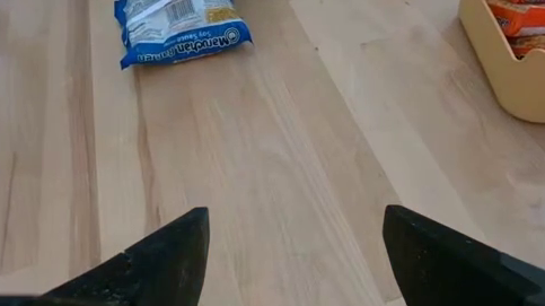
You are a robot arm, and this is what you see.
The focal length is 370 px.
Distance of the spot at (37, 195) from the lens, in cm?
29.2 centimeters

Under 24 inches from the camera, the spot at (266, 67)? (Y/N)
Y

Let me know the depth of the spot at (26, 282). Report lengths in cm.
25.3 centimeters

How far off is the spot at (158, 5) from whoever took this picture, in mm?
370 millimeters

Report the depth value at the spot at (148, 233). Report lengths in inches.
10.8 inches

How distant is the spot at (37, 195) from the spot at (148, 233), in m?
0.104 meters

